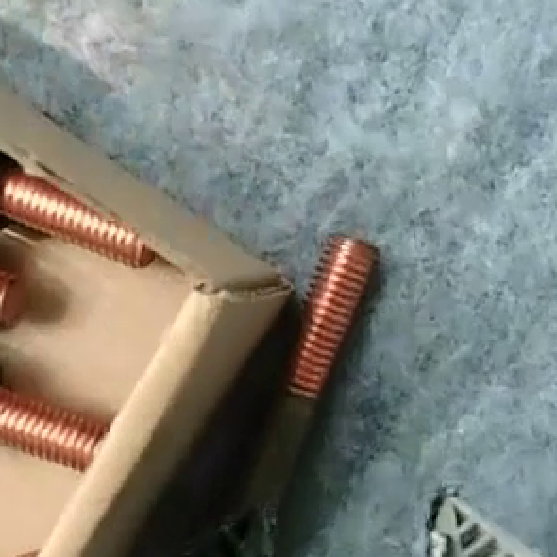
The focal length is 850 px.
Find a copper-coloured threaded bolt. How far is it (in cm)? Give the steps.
Location: (348, 265)
Endpoints: (301, 396), (356, 239)
Span in the image = √((356 − 301)² + (396 − 239)²) = 166 px
Physical span ≈ 2.8 cm
Distance = focal length × physical span / span in the image = 850 × 2.8 / 166 = 14.3 cm
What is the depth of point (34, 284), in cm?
15.3
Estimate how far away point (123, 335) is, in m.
0.15
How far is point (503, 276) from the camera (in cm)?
14.3
